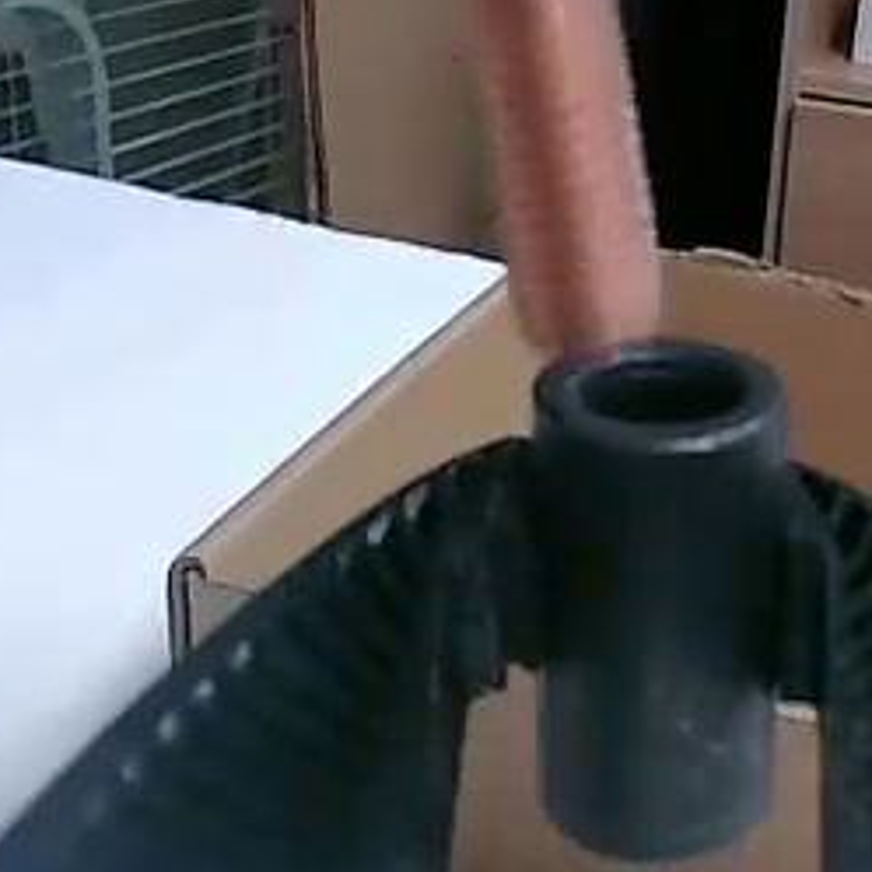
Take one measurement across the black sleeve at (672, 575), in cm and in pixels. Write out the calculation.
Real span ~ 4.1 cm
Edge pixels: (672, 341), (672, 863)
Span in the image = 863 - 341 = 522 px
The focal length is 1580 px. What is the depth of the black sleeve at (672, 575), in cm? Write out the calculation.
Depth = focal length * real span / span in the image = 1580 * 4.1 / 522 = 12.4 cm
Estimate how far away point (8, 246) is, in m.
0.44
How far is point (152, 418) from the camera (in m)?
0.36
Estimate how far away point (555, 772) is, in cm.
12.8
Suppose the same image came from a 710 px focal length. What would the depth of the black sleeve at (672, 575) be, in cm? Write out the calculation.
Depth = focal length * real span / span in the image = 710 * 4.1 / 522 = 5.6 cm
